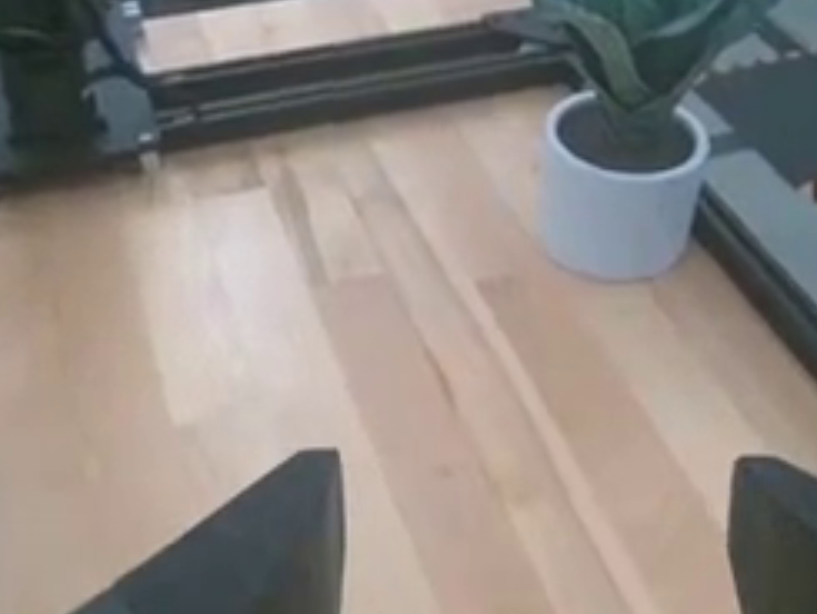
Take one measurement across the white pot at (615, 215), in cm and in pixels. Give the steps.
Actual size ≈ 8.9 cm
Edges: (542, 176), (693, 202)
Apparent size = √((693 − 542)² + (202 − 176)²) = 153 px
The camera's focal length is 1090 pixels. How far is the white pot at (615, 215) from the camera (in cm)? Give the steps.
Distance = focal length × actual size ÷ apparent size = 1090 × 8.9 ÷ 153 = 63.4 cm
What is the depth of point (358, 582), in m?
0.494
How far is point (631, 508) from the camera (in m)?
0.525
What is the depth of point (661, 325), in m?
0.622
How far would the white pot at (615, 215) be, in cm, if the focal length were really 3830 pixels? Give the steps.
Distance = focal length × actual size ÷ apparent size = 3830 × 8.9 ÷ 153 = 222.8 cm
